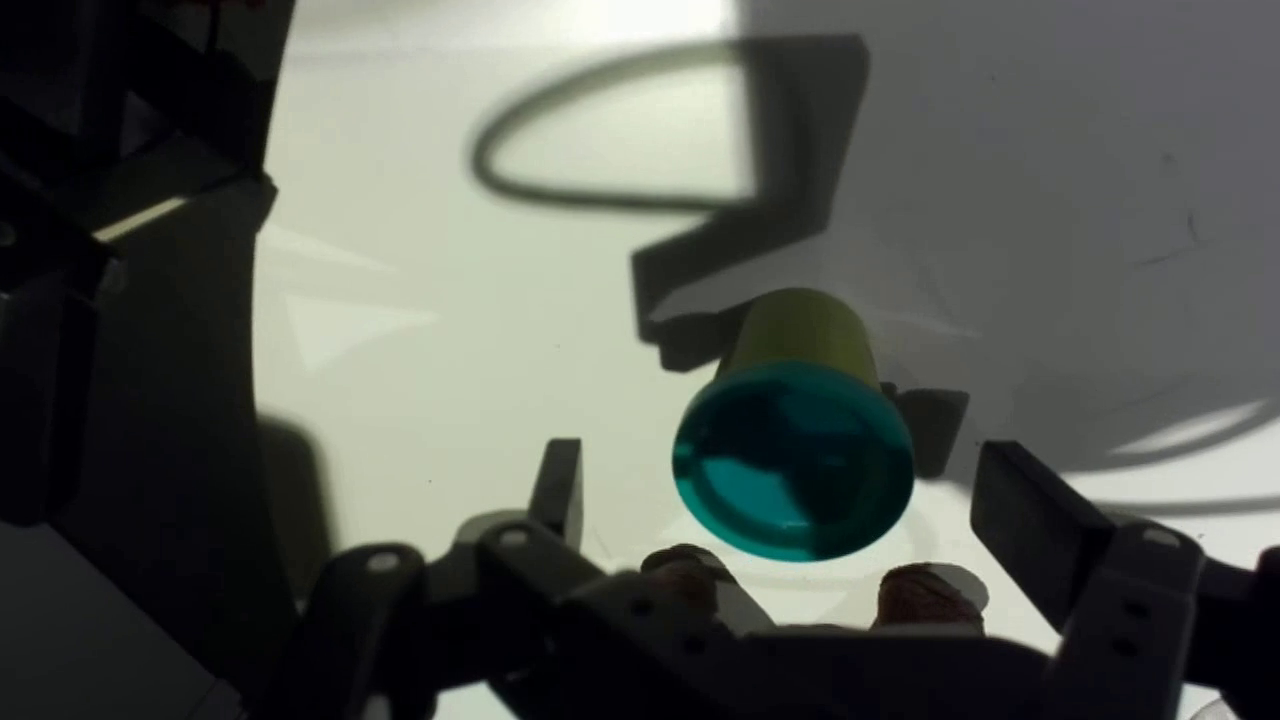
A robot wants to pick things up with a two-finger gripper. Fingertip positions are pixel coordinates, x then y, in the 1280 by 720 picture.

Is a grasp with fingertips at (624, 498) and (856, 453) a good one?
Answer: No

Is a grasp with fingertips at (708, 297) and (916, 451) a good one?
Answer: Yes

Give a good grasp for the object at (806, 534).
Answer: [[654, 387], [949, 413]]

